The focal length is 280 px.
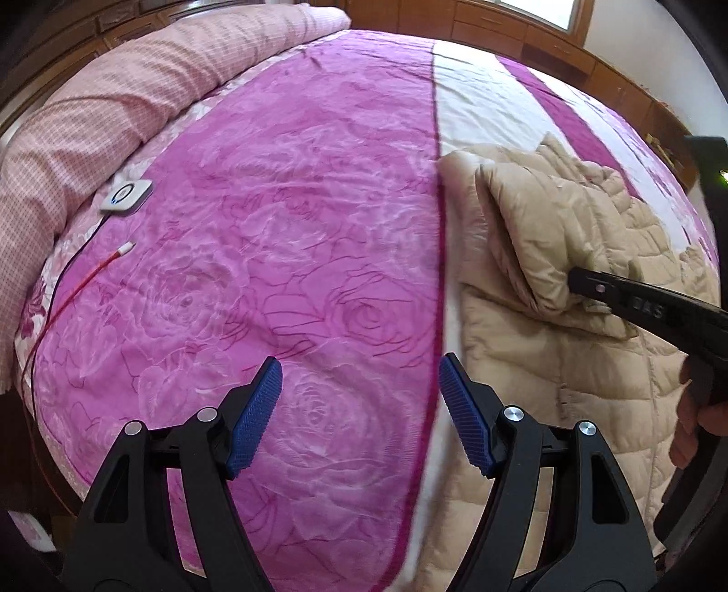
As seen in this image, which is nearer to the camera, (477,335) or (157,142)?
(477,335)

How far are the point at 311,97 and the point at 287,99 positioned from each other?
43 mm

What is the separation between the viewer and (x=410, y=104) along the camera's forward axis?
1.245ft

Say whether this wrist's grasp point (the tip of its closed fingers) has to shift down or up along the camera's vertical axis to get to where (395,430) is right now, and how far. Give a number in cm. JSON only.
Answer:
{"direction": "down", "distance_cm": 5.0}

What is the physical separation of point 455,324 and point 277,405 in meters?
0.135

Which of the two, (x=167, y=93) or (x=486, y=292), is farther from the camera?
(x=167, y=93)

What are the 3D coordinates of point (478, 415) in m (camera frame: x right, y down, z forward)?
(0.037, 0.039, 0.075)

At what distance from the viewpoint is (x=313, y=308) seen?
19.7 centimetres

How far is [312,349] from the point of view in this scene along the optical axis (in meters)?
0.180

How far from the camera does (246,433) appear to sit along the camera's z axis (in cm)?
7.3

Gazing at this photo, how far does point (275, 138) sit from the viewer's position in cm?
31.5

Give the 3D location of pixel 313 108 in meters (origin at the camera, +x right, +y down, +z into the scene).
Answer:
(-0.073, -0.284, 0.362)

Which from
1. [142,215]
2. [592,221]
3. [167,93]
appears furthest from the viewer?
[167,93]

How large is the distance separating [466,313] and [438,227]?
0.093m

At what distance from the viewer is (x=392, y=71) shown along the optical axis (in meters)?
0.482

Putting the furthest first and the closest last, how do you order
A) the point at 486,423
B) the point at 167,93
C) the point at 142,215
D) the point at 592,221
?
the point at 167,93 → the point at 142,215 → the point at 592,221 → the point at 486,423

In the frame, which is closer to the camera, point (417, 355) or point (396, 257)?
point (417, 355)

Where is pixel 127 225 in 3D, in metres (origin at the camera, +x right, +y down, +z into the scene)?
(-0.278, -0.079, 0.238)

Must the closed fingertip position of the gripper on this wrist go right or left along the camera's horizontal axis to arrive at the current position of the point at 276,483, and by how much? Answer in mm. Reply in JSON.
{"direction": "left", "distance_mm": 50}

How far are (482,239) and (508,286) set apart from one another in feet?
0.133

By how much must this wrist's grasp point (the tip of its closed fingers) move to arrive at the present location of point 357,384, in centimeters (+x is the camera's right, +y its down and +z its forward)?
(-0.1, 2.4, 3.8)

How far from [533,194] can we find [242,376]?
0.231 meters

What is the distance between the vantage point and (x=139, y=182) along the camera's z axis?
272 mm

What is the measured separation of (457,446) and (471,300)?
101 millimetres

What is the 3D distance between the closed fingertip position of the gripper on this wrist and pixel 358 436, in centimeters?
5.7

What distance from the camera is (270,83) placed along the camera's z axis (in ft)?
1.444

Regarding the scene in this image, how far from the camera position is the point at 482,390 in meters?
0.087
